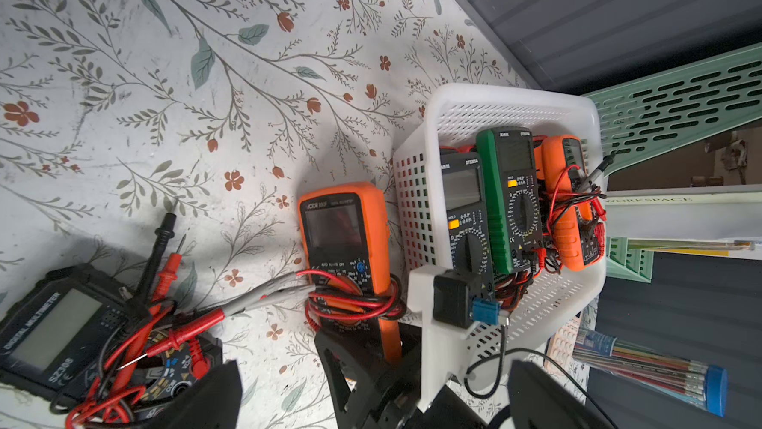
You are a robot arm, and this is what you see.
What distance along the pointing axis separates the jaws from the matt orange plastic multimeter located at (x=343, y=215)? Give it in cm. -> 14.3 centimeters or so.
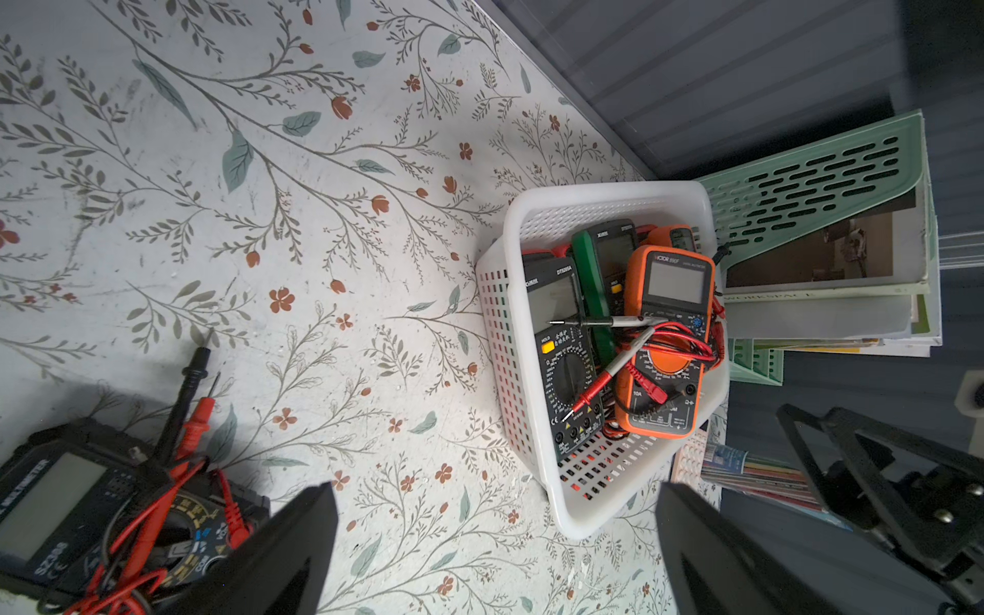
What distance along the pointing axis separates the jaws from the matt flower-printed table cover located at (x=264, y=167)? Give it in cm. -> 19.6 centimeters or so.
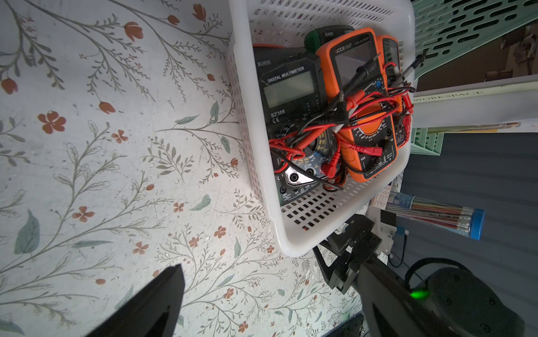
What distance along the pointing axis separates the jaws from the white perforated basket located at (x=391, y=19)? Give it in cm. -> 28.3 centimeters or so.
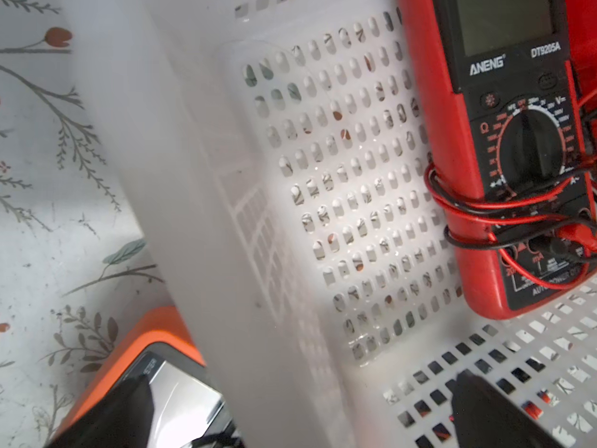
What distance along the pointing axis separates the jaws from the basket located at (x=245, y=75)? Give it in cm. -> 11.6 centimeters or so.
